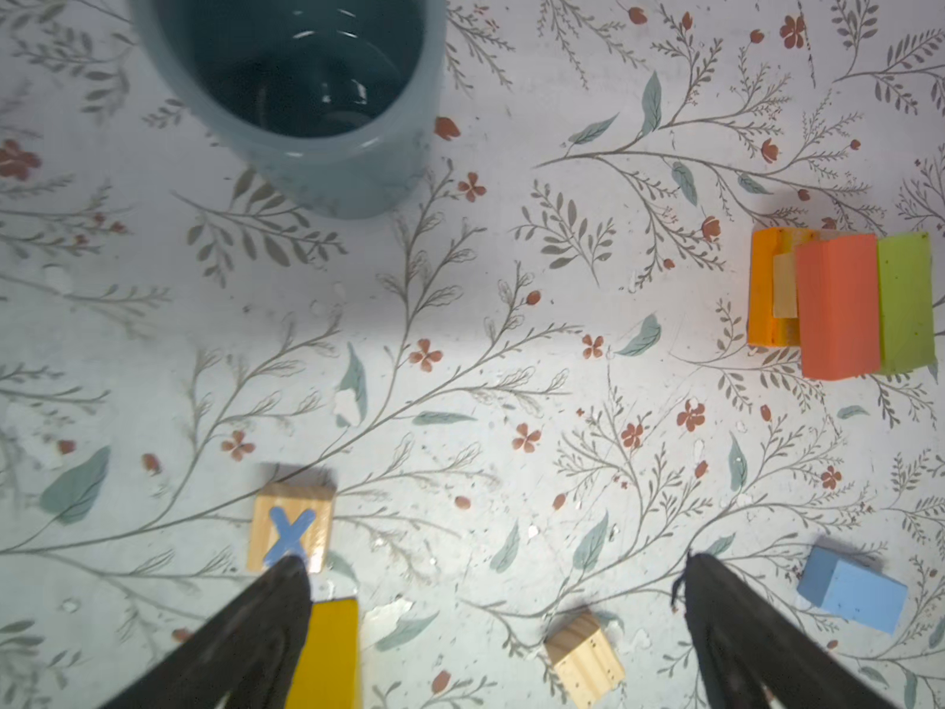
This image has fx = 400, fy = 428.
Which way in the image should the red block near (x=836, y=267) be dragged so it ends up nearer the teal cup, left or right?
left
If this photo were printed and then turned round through a full circle, which side would the yellow block near (x=328, y=683) be on, left or right?
left
If the teal cup tows the plain cube near (x=851, y=592) behind it, which way is the pair heading in the image, right or left?
left
In the horizontal range covered by the yellow block near (x=328, y=683) and the green block near (x=903, y=249), is the yellow block near (x=328, y=683) at the left or right end?
left
Hand placement for shoving the red block near (x=836, y=267) away from the gripper: left or right side of it, from the camera's view?
left
Does the green block near (x=903, y=249) appear somewhere other than right of the photo's centre?
no
